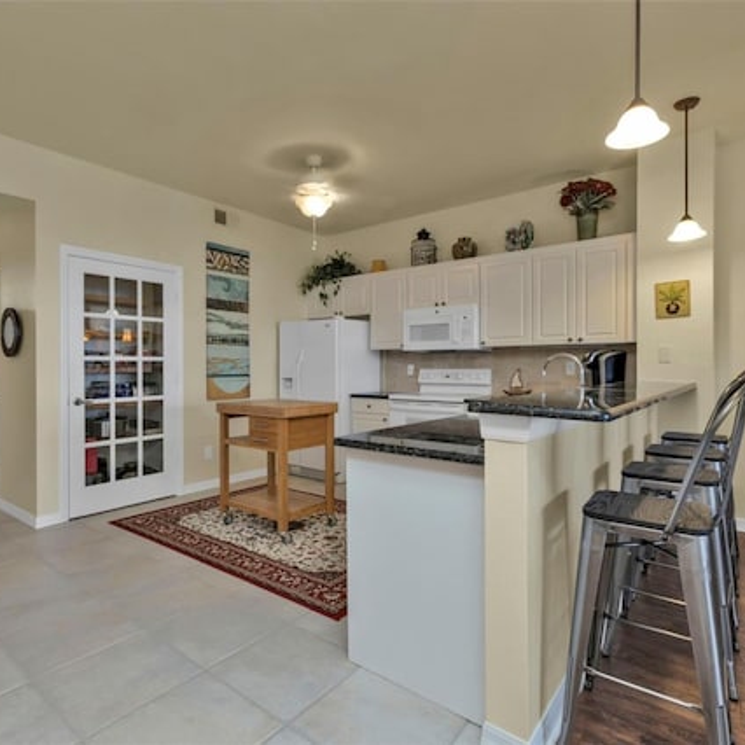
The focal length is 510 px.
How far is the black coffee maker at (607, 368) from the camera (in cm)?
315.2
